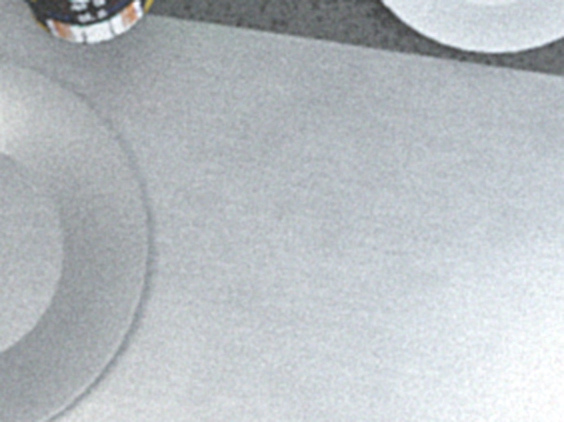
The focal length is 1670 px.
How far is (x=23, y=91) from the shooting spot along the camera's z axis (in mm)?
1007

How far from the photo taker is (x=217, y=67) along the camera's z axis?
1.023m

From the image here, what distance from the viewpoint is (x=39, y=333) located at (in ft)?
3.206

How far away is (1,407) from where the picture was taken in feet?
3.148

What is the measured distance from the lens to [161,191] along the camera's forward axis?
3.293ft

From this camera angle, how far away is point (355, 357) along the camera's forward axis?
3.199 ft
